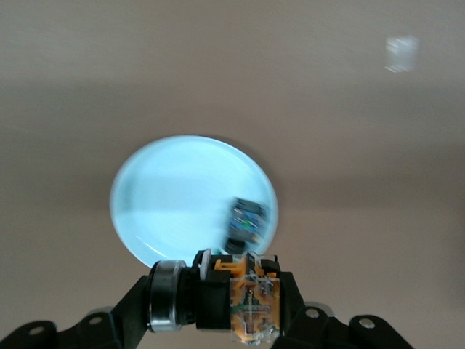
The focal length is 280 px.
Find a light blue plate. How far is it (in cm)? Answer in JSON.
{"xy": [175, 190], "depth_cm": 32.7}
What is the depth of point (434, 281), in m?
0.39
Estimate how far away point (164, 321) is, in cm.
13.0
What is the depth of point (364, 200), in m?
0.34
